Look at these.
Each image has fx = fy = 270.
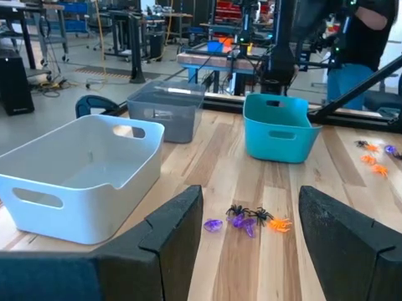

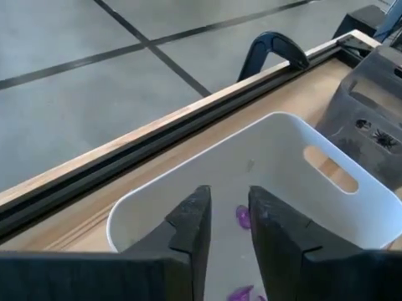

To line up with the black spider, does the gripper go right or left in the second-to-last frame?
Right.
